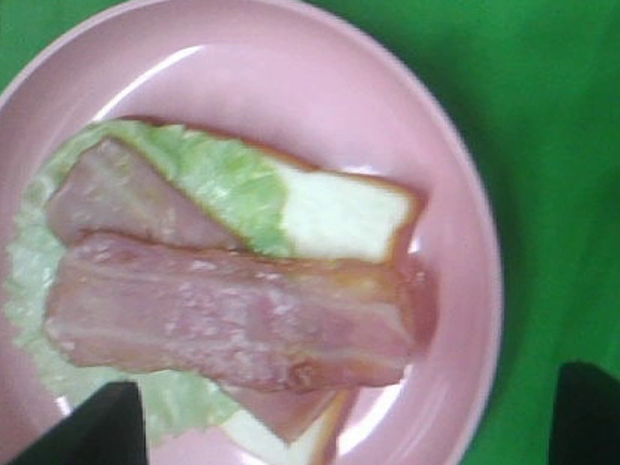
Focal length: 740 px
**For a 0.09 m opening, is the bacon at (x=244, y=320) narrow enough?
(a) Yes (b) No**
(a) Yes

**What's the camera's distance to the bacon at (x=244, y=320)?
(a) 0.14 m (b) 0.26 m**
(b) 0.26 m

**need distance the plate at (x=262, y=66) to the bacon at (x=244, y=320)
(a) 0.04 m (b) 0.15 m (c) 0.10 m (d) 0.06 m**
(c) 0.10 m

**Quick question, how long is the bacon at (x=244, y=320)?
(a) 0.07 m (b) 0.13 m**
(b) 0.13 m

